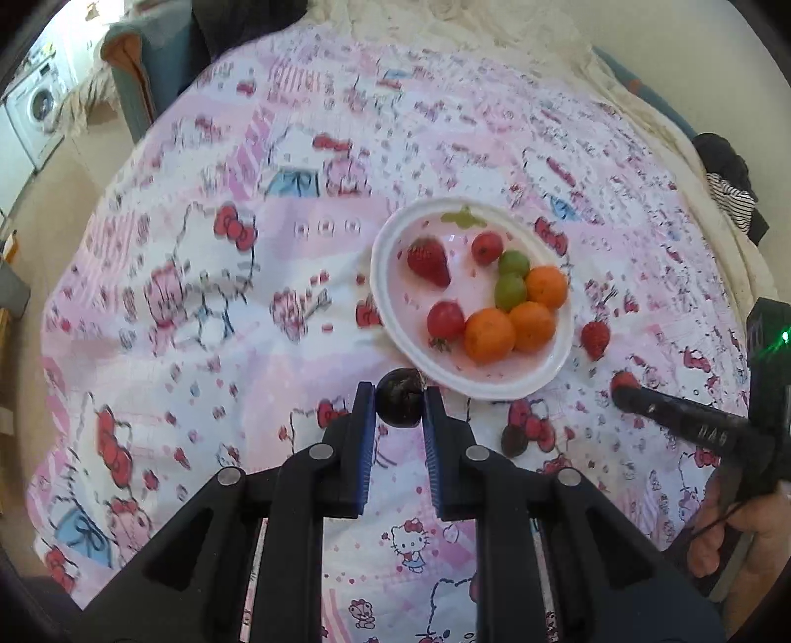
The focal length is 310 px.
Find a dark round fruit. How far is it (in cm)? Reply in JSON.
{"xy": [399, 399], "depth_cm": 10.9}
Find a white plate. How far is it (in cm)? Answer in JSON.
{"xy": [383, 297], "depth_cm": 22.6}
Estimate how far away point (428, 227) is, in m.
0.28
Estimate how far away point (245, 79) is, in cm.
27.0
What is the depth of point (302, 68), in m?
0.35
